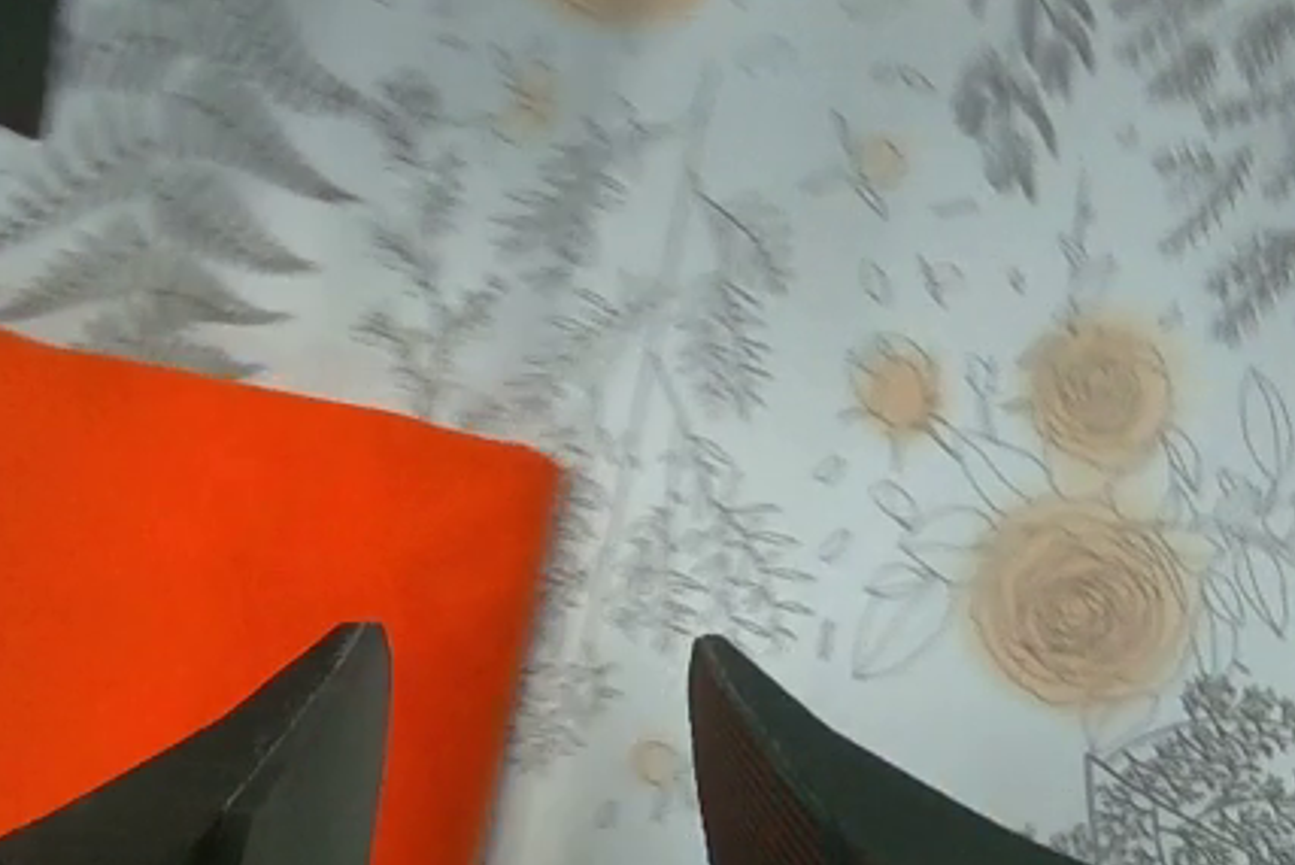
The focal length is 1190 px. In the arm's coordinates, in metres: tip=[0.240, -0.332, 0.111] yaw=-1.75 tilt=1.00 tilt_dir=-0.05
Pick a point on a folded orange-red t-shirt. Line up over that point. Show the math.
Folded orange-red t-shirt: at (50, 563)
Where the gripper would land: (629, 650)
Gap right in the picture ~ -0.119 m
Gap up in the picture ~ 0.017 m
Picture right, in the arm's axes = (cos(yaw), sin(yaw)) = (cos(-1.75), sin(-1.75)) = (-0.178, -0.984)
Picture up, in the arm's axes = (-sin(yaw), cos(yaw)) = (0.984, -0.178)
Move = gap right * picture right + gap up * picture up = -0.119 * (-0.178, -0.984) + 0.017 * (0.984, -0.178) = (0.038, 0.114) m
Goal = tip + move = (0.240, -0.332) + (0.038, 0.114) = (0.278, -0.218) m
Length of the move = sqrt(0.038**2 + 0.114**2) = 0.120 m
Already lined up (within 0.02 m)? 0.120 >= 0.02, so no
